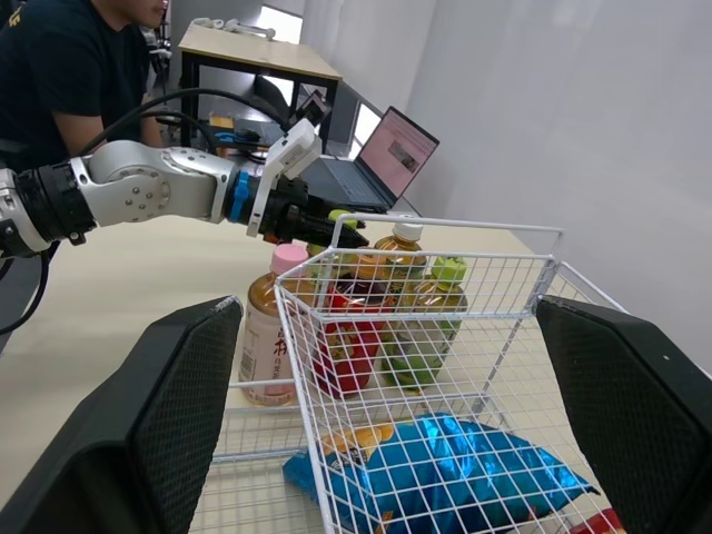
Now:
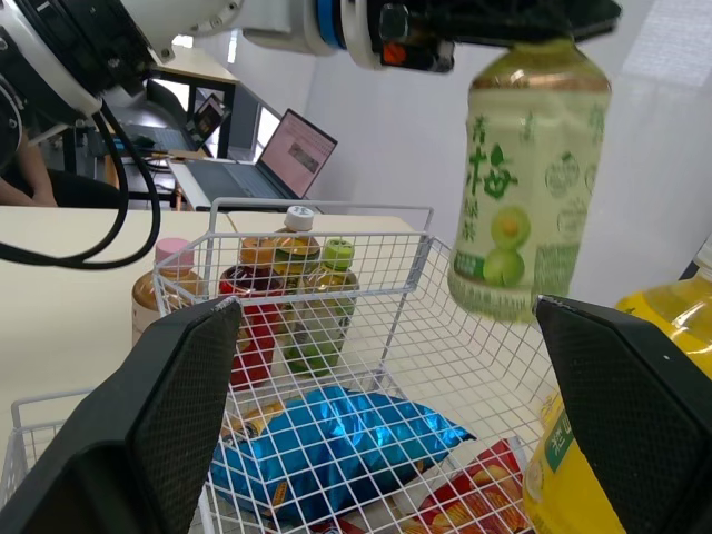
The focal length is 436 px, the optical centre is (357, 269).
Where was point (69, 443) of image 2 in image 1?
on the gripper
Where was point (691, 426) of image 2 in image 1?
on the gripper
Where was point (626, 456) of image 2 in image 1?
on the gripper
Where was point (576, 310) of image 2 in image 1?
on the gripper
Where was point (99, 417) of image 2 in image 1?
on the gripper
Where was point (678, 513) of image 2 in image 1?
on the gripper
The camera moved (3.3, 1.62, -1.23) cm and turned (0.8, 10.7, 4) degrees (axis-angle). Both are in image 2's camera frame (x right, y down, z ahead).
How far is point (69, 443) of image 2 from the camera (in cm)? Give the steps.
In image 1: it moves with the camera, so can't triangulate
Depth by eye ~ 5.5 cm
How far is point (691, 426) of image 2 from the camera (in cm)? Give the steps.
In image 1: it moves with the camera, so can't triangulate
Depth by eye ~ 5.9 cm
